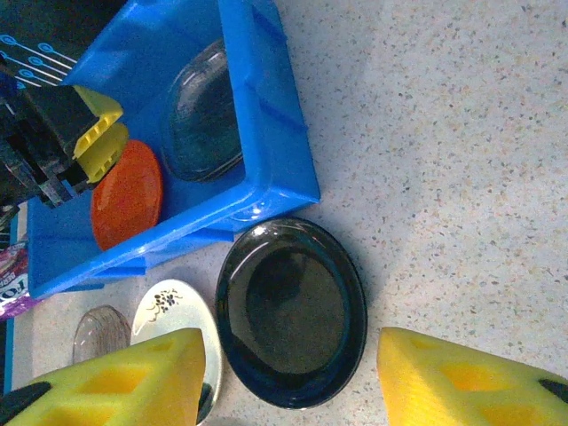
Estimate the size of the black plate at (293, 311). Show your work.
Actual span: about 14.5 cm
Opposite edges: (268, 221), (314, 406)
Span in the image = sqrt((314 - 268)^2 + (406 - 221)^2) = 191 px
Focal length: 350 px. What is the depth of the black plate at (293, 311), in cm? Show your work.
Distance from the camera = focal length * actual span / span in the image = 350 * 14.5 / 191 = 26.6 cm
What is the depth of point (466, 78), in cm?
23.4
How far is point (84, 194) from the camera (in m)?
0.47
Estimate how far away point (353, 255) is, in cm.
26.8
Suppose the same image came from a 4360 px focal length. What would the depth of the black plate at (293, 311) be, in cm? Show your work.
Distance from the camera = focal length * actual span / span in the image = 4360 * 14.5 / 191 = 331.0 cm
